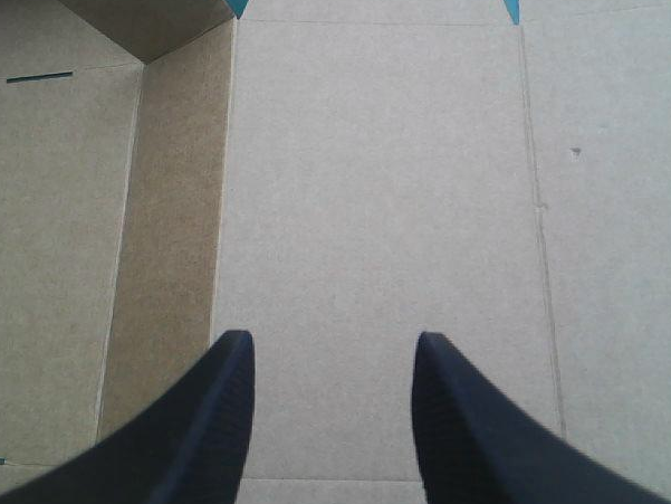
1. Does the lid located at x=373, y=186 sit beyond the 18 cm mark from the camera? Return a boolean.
true
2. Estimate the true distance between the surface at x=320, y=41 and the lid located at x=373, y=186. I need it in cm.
11.6 cm
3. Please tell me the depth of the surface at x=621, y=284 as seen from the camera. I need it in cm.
30.6 cm
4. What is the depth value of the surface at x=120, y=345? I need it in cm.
34.9 cm
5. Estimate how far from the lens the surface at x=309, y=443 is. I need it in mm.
313 mm
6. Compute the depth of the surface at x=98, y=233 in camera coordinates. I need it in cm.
38.0 cm
